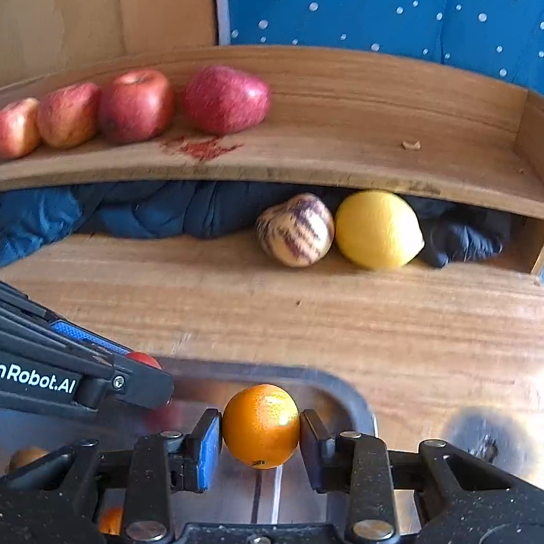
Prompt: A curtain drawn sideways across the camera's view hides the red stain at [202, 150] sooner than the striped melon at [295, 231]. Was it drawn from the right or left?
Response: left

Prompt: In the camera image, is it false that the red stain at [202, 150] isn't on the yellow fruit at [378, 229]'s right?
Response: no

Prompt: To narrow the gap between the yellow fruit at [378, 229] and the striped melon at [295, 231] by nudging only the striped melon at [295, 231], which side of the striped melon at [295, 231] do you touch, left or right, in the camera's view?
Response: left

